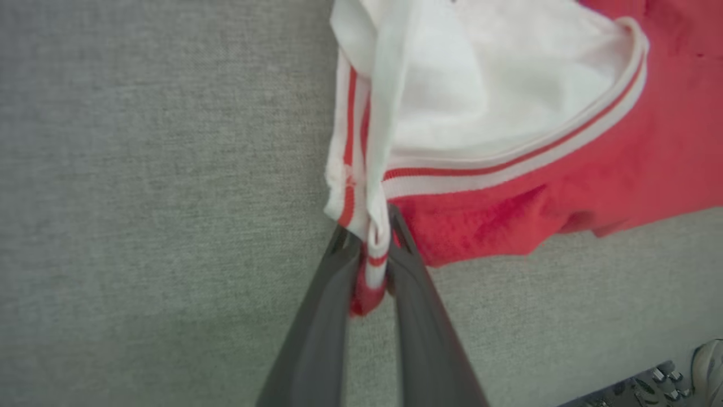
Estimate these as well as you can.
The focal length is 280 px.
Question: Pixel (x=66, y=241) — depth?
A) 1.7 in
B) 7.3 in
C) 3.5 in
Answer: C

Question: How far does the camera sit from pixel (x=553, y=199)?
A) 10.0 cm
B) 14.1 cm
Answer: A

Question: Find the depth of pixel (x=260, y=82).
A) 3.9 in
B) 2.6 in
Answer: A

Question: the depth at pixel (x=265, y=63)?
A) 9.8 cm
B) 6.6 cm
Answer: A

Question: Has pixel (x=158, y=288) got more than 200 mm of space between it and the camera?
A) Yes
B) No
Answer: B

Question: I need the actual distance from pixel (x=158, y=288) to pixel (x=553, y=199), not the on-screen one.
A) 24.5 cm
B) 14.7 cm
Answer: B

